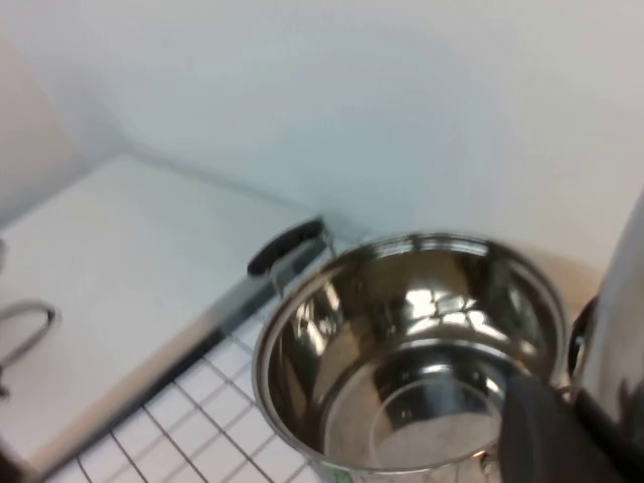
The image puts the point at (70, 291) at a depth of 90.2 centimeters.
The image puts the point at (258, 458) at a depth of 56.0 centimeters.
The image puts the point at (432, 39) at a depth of 50.4 centimeters.
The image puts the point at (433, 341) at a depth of 58.0 centimeters.
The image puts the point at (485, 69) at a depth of 48.5 centimeters.
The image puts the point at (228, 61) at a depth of 76.1 centimeters.
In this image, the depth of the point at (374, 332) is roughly 57.9 centimeters.
